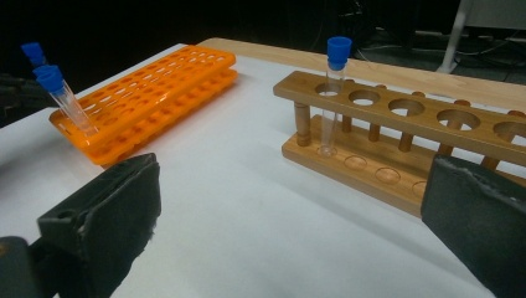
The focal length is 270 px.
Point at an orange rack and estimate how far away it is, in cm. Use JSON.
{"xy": [132, 108], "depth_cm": 33.1}
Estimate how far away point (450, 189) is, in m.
0.07
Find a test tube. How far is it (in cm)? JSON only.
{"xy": [339, 44], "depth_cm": 19.1}
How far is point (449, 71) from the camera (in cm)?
145.8
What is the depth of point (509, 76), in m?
1.37
